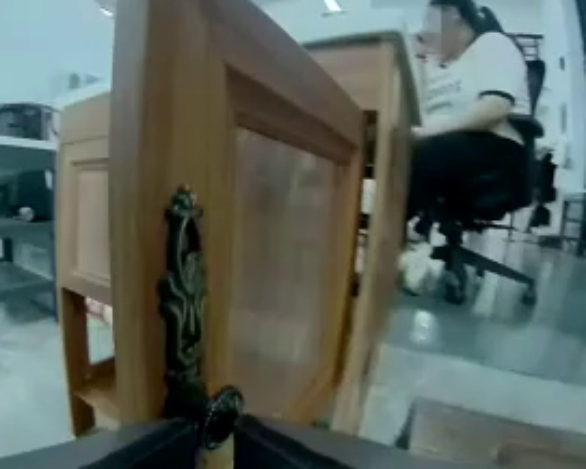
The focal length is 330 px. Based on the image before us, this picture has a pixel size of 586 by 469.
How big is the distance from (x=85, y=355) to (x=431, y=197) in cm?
109.9

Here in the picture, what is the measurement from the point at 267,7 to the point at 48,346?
296.14 inches

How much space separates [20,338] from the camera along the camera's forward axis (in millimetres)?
945

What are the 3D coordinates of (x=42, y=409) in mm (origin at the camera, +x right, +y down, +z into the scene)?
(-650, 475, 631)

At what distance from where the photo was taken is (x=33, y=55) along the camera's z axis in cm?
266.1

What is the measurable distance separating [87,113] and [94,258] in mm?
264

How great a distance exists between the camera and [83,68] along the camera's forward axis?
11.167 ft

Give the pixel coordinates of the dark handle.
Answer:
(184, 277)

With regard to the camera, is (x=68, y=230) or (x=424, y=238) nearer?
(x=68, y=230)

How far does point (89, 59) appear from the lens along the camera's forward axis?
3494 millimetres

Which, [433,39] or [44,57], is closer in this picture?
[433,39]

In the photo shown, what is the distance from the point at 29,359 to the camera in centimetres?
82.7

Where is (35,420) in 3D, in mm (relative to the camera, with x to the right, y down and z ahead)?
(-635, 481, 586)

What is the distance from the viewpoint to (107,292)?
48.8cm

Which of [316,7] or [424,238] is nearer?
[424,238]

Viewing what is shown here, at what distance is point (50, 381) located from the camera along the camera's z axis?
0.755m

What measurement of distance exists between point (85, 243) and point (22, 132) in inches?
97.87

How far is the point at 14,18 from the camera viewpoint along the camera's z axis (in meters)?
2.316
